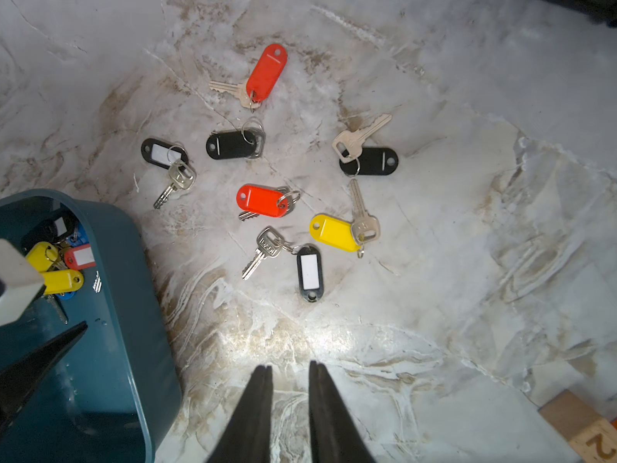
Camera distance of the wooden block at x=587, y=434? Close to 20.3 cm.
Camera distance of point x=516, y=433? Close to 23.7 cm.
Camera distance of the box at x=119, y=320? Close to 18.8 cm.
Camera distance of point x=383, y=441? Close to 24.8 cm.
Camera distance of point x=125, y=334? Close to 19.1 cm.
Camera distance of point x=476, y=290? Close to 23.0 cm.
